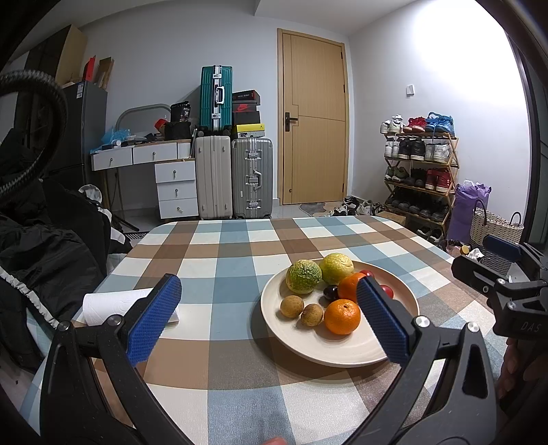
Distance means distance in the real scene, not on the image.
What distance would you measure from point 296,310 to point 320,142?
256.8cm

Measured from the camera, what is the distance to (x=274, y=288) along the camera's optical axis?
0.267m

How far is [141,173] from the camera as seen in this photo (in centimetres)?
192.8

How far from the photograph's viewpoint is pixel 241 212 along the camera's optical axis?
1.883 m

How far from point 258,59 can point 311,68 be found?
0.702 m

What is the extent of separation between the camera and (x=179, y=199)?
5.614ft

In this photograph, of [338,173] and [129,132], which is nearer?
[129,132]

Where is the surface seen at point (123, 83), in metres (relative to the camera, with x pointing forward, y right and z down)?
(1.595, -1.625, -1.475)

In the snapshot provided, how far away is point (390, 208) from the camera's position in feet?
5.636

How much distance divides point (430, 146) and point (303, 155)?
5.036ft

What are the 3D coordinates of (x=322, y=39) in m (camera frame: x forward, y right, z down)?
(2.058, 0.727, -2.376)

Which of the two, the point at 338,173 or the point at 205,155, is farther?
the point at 338,173

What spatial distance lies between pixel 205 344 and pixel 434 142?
72.85 inches

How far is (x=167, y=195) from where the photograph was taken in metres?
1.671

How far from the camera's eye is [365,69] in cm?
205.6

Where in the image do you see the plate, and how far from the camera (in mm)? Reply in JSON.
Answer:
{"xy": [343, 356], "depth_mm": 166}

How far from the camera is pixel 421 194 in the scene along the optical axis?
1493 millimetres

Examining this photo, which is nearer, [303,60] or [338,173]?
[303,60]
